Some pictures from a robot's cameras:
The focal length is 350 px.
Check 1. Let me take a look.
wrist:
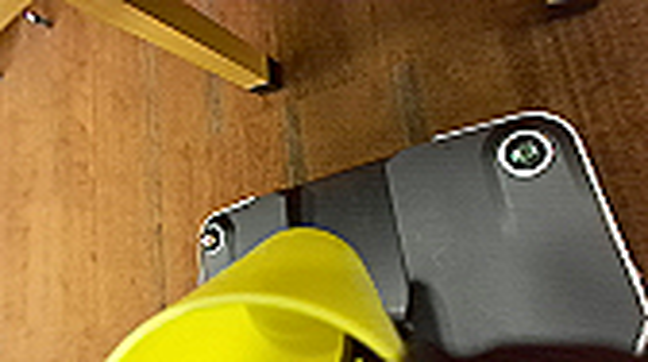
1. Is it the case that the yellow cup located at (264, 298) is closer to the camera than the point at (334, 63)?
yes
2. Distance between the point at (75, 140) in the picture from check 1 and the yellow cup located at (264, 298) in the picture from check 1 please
about 74.4 inches
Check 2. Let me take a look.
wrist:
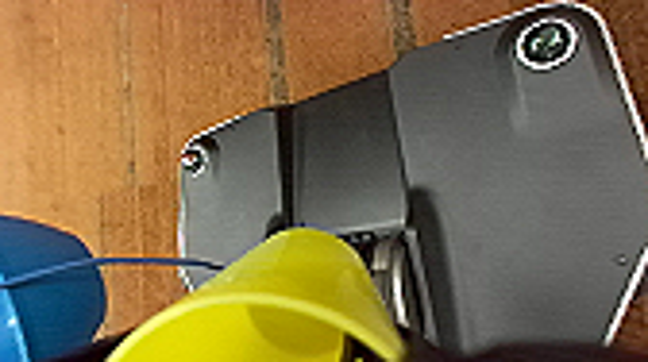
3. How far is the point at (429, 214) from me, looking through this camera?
about 15.7 inches
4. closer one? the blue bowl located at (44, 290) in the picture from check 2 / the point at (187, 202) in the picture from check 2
the blue bowl located at (44, 290) in the picture from check 2
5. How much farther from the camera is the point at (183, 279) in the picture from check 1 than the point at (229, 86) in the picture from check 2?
6.6 inches
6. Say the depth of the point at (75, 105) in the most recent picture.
about 52.3 inches
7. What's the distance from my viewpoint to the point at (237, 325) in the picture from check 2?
about 5.2 inches
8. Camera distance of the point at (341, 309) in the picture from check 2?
about 3.5 inches
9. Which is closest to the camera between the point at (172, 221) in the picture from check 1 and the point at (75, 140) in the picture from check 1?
the point at (172, 221) in the picture from check 1
